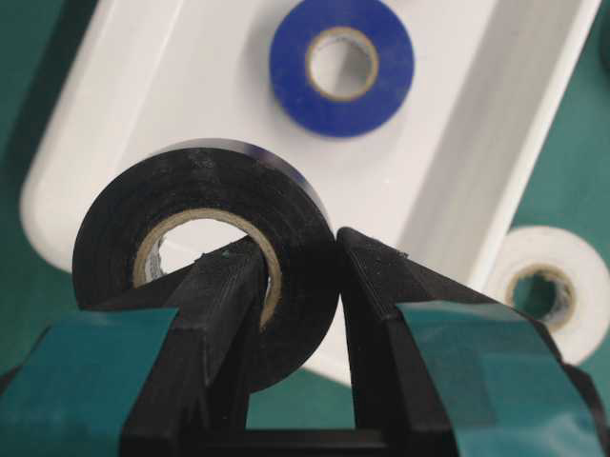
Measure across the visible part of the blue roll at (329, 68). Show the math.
Physical span ≈ 7.5 cm
Endpoints: (270, 68), (413, 68)
Span in the image = 413 - 270 = 143 px
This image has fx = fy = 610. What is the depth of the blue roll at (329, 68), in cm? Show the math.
Distance from the camera = focal length * physical span / span in the image = 610 * 7.5 / 143 = 32.0 cm
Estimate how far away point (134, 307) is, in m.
0.11
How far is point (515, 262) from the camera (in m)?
0.32
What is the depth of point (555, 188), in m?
0.34
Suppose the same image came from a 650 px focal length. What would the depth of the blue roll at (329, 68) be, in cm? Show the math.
Distance from the camera = focal length * physical span / span in the image = 650 * 7.5 / 143 = 34.1 cm
